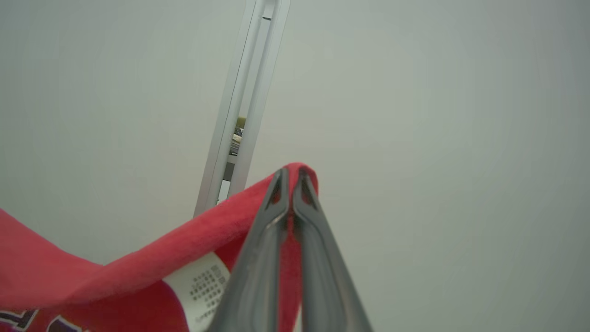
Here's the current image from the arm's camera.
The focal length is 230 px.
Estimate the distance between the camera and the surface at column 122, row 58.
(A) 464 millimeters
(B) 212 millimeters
(A)
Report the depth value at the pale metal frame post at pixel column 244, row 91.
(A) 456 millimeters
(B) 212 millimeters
(A)
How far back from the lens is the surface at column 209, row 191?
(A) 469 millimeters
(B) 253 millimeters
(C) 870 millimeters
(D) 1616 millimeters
(A)
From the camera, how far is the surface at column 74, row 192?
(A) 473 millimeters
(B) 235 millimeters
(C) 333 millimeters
(A)
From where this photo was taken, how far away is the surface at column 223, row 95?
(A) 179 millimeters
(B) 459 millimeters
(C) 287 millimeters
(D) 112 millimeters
(B)
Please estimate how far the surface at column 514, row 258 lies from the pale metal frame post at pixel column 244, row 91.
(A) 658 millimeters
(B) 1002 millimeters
(A)
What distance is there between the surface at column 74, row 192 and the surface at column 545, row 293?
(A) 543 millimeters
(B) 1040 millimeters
(B)
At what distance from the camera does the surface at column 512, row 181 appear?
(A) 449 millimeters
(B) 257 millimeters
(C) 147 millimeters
(A)
